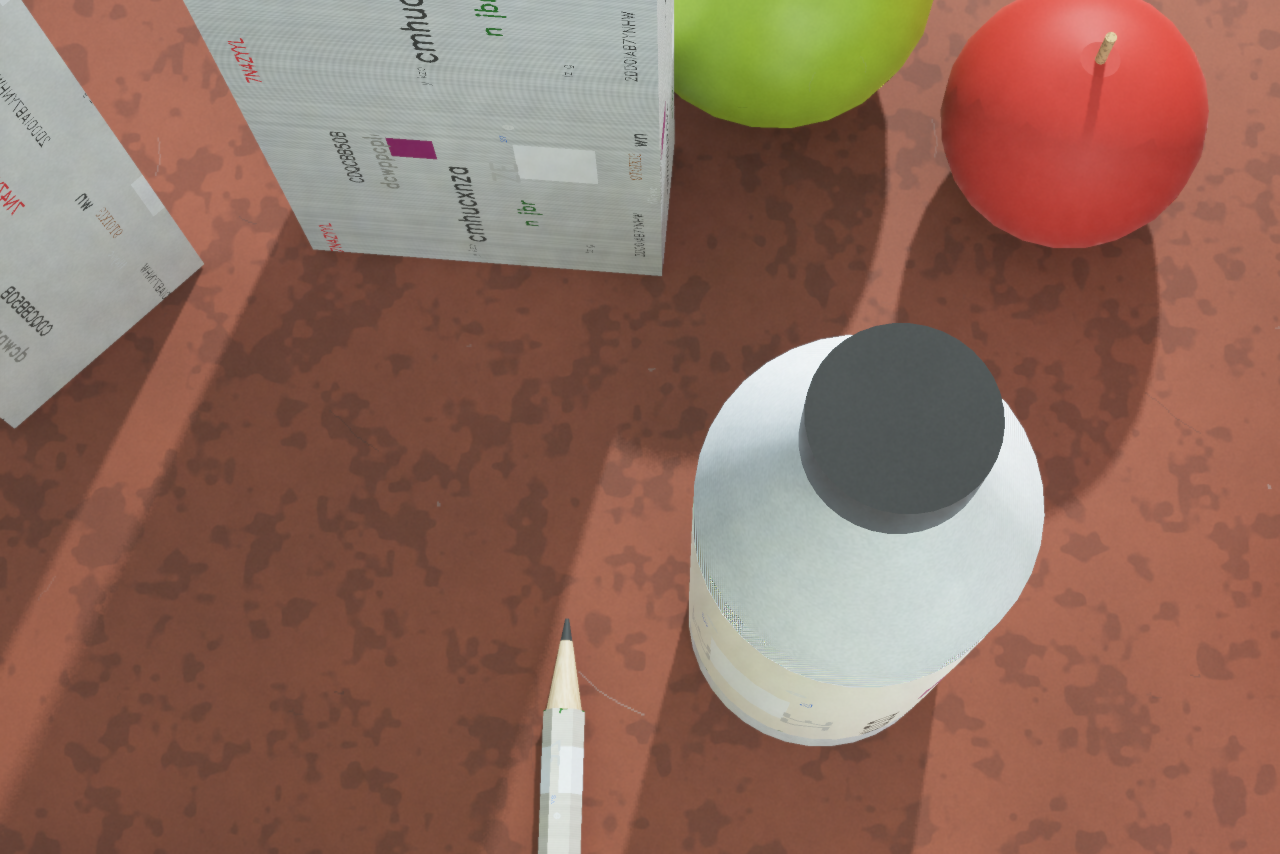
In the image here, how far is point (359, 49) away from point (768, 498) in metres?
0.128

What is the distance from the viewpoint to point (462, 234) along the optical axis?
0.427 metres

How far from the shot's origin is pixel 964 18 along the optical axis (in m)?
0.462

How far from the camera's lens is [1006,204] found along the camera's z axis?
1.342 ft

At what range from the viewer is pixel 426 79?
35.0 centimetres

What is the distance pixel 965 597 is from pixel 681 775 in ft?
0.447

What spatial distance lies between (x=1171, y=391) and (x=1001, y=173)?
75 mm

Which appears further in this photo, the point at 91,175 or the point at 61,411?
the point at 61,411

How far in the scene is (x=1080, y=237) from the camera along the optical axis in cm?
41.2

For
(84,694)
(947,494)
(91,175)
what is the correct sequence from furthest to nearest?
1. (84,694)
2. (91,175)
3. (947,494)

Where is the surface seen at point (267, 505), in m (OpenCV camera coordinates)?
(-0.092, 0.019, 0.427)

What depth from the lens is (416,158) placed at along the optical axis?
38.6cm

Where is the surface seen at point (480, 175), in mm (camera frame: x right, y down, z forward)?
(-36, -57, 392)

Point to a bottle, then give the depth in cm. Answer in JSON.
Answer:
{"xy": [857, 531], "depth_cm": 27.3}

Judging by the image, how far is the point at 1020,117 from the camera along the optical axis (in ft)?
1.299

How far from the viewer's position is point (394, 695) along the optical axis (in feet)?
1.355

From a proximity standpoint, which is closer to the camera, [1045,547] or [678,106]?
[1045,547]

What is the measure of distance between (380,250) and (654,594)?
11.3 cm
